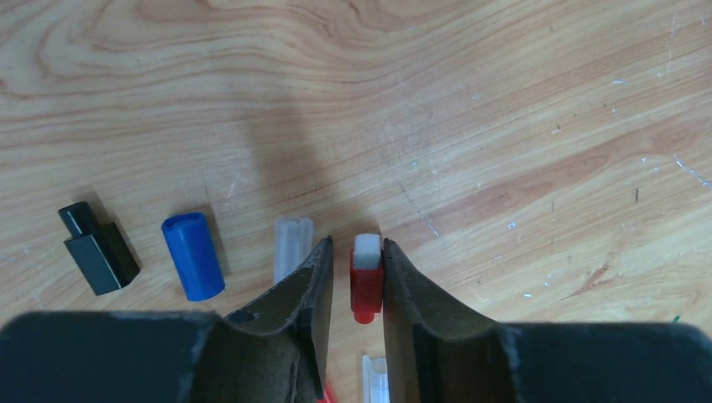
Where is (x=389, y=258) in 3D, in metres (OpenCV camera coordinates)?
(0.009, 0.018, 0.120)

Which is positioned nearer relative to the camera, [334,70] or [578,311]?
[334,70]

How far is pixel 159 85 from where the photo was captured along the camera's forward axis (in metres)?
0.12

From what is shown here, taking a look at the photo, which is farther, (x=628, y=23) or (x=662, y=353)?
(x=628, y=23)

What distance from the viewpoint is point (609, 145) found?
16.1 cm

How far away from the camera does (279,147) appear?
0.451 ft

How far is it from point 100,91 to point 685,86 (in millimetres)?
234

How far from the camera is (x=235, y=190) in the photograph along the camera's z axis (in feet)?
0.46

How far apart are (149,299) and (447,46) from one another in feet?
0.51

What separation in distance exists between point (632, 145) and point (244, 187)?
0.17m

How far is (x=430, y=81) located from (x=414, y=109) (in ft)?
0.04

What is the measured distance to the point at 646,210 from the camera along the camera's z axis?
17.5 cm

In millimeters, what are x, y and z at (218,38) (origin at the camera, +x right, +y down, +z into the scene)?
(-49, -57, 123)

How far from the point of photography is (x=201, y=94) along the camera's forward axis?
12.8cm

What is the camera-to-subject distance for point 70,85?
0.12 m

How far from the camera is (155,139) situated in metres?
0.13

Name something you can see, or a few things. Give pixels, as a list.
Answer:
- clear cap [375, 379]

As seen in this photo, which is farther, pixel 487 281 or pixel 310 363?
pixel 487 281
